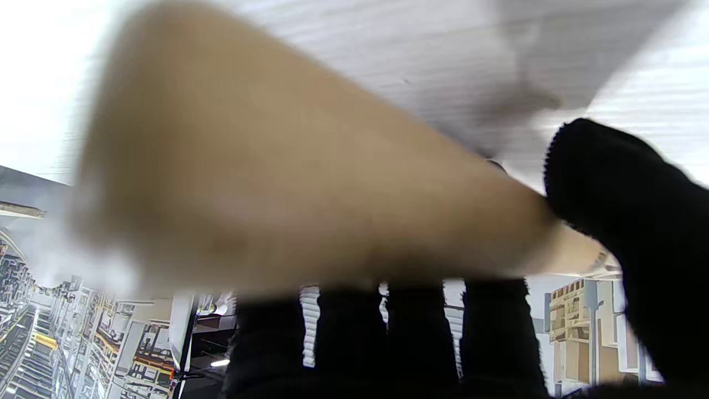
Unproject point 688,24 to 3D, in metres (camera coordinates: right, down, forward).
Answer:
(0.072, -0.038, 0.064)

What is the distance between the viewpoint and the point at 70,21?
0.273ft

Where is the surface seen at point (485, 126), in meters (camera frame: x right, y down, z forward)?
(0.045, -0.026, 0.109)

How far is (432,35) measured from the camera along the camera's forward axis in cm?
7.5

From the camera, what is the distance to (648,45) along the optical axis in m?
0.070

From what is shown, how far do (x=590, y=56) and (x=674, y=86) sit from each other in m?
0.029

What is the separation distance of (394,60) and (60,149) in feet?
0.700

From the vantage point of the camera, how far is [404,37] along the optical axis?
7.7 centimetres

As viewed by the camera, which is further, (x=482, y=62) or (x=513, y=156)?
(x=513, y=156)

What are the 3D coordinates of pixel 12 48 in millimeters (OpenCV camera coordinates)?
(-114, -49, 96)

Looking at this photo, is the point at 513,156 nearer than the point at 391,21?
No

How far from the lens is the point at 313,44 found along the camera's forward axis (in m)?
0.082

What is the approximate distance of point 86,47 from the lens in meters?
0.093

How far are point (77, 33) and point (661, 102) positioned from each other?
0.568ft

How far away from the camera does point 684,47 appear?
70 millimetres

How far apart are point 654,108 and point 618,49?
33mm

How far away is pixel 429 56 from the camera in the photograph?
0.082m

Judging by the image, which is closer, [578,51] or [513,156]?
[578,51]

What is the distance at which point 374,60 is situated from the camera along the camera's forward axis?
0.280 feet

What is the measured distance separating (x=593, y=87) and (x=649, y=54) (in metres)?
0.014
